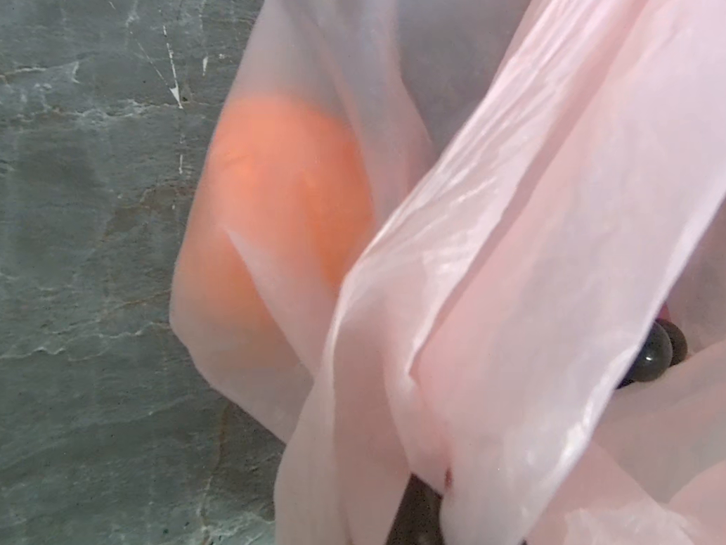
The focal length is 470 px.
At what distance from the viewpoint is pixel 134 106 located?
15.1cm

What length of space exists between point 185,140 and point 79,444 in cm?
8.0

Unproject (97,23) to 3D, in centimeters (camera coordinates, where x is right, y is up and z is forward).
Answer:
(-7.8, 7.1, 15.2)

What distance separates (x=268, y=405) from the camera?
149mm

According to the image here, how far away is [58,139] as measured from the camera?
0.15 m

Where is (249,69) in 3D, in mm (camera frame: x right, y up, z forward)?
(-36, 62, 156)

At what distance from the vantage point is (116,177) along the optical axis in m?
0.15

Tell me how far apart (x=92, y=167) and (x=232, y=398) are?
0.239 feet

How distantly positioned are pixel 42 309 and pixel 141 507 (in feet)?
0.18

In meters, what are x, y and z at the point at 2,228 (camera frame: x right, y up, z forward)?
(-0.093, 0.012, 0.145)

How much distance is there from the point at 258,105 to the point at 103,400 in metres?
0.09

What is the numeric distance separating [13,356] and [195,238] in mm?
49

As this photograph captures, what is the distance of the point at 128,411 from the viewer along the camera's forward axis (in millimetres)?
145

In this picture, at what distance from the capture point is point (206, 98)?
15.4 centimetres

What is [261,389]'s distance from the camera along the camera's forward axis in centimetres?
14.9

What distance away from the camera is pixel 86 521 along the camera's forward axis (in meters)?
0.14

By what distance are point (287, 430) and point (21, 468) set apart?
62 millimetres

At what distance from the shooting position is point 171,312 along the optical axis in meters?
0.15
